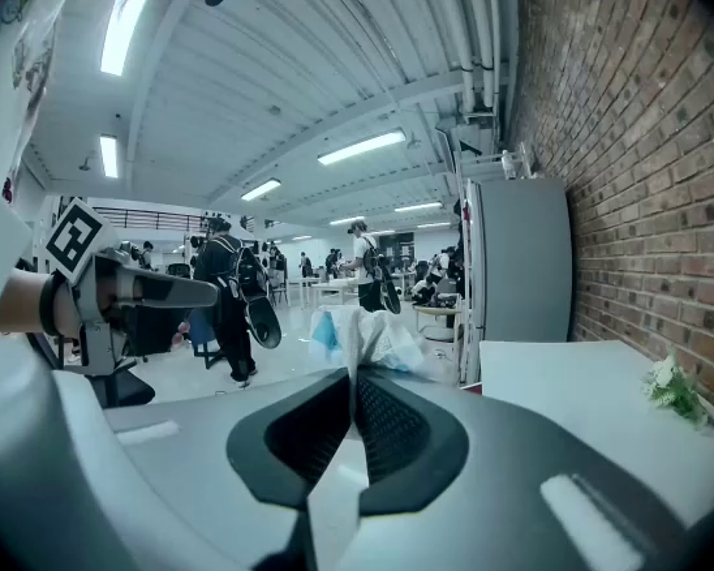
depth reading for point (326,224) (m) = 4.17
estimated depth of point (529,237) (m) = 0.83
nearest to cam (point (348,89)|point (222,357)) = point (348,89)
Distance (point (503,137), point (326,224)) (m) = 3.54
